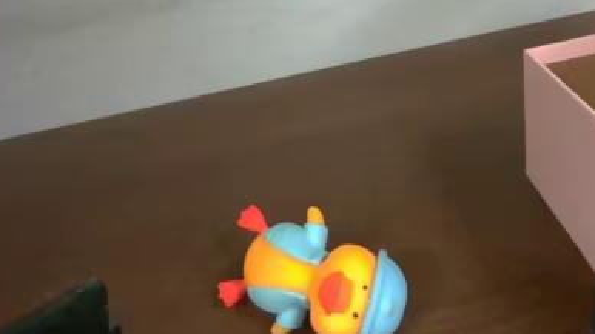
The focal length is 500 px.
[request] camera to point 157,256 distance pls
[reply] 40.1 centimeters
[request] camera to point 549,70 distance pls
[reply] 28.7 centimeters
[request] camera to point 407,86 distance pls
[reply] 52.3 centimeters
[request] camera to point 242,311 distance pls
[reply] 33.1 centimeters
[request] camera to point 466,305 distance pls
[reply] 28.6 centimeters
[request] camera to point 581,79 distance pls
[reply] 32.4 centimeters
